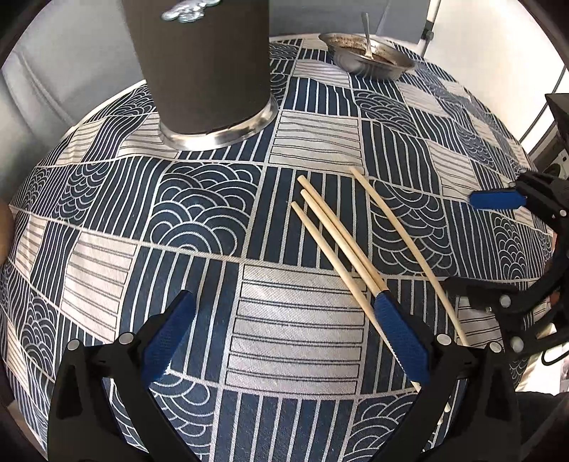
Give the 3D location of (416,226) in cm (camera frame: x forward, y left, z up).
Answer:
(14.0, -9.7, 0.4)

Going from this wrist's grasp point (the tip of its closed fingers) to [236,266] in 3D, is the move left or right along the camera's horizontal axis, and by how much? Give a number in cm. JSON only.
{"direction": "left", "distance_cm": 2.7}

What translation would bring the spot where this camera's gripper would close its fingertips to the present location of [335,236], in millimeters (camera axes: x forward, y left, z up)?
(0, -31, 32)

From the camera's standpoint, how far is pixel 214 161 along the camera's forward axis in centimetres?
15.6

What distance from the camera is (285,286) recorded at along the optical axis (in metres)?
0.120

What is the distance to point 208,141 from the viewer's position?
0.161 meters

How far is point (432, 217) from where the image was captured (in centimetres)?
14.5

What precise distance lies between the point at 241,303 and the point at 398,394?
0.113 metres

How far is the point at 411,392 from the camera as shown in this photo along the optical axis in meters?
0.092

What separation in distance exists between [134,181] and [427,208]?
0.239 metres

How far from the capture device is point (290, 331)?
0.362ft

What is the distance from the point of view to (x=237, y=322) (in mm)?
111

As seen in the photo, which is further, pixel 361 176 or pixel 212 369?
pixel 361 176

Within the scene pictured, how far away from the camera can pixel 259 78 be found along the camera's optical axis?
0.456ft

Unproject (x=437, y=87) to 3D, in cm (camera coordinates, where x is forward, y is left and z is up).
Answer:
(26.7, -28.8, 27.1)

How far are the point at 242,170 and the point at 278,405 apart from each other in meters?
0.154

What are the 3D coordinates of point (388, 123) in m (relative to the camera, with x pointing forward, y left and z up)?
(0.189, -0.108, 0.113)

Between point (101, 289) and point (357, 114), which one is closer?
point (101, 289)

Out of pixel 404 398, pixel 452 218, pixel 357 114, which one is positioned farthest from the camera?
pixel 357 114

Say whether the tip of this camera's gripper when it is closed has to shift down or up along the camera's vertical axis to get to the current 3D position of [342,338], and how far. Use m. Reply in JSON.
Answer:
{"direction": "down", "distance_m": 0.025}

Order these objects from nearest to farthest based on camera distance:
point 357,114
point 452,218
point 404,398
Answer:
point 404,398 < point 452,218 < point 357,114

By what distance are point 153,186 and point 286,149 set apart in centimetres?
10.8

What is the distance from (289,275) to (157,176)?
127mm

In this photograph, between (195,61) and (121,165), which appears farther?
(121,165)

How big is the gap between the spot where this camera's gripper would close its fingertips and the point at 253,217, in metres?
0.048

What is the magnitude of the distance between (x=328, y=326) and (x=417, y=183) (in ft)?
0.447

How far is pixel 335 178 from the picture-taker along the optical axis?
0.501ft
